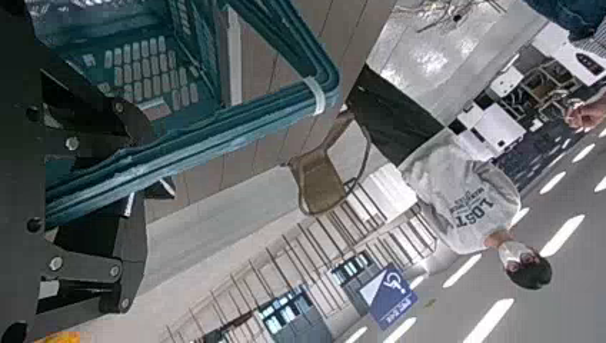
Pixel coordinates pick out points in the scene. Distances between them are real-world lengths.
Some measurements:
The spot at pixel column 498, row 16 and the spot at pixel column 335, row 326 sit about 6.10 metres from each other.
Between the spot at pixel column 338, row 196 and the spot at pixel column 392, row 79, the lens is nearest to the spot at pixel column 338, row 196.
The distance from the camera to the spot at pixel column 205, row 240 comes out to 3.24 metres.
The range from the camera to the spot at pixel column 335, row 326 is 6.58 metres.
Of the spot at pixel column 496, row 35 and the spot at pixel column 470, row 232, nearest the camera position is the spot at pixel column 470, row 232.
